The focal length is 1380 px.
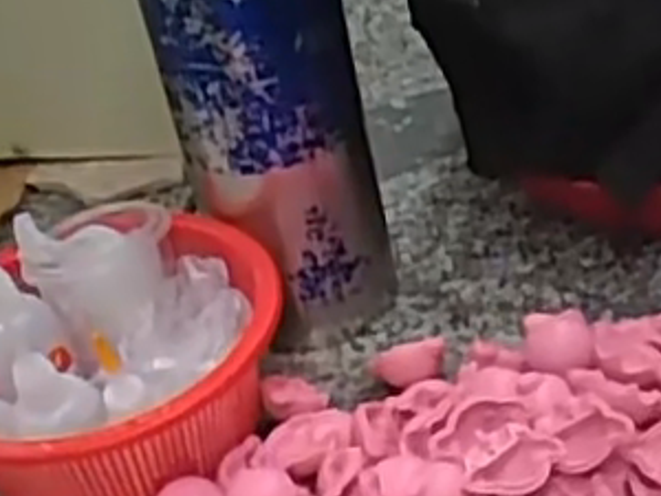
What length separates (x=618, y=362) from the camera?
50.8cm

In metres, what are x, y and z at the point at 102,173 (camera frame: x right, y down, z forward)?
(-0.127, -0.042, 0.774)

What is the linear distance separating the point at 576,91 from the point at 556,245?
8.2cm

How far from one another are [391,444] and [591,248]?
0.538 ft

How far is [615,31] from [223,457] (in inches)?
9.73

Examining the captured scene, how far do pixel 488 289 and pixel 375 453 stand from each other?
13.2cm

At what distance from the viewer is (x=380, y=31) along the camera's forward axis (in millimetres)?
878

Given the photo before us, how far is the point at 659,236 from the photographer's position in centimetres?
62.8

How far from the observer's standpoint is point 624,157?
1.955 ft

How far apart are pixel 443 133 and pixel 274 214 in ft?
0.674

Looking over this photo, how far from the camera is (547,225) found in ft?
2.170

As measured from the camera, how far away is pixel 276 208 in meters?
0.578

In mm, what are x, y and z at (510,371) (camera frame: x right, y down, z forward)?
(69, 47, 528)

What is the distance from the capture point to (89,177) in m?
0.775

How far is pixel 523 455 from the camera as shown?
488mm

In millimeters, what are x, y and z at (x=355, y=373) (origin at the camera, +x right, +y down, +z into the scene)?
(11, 54, 594)

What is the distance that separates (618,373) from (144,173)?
0.346m

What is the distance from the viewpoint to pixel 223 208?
1.929ft
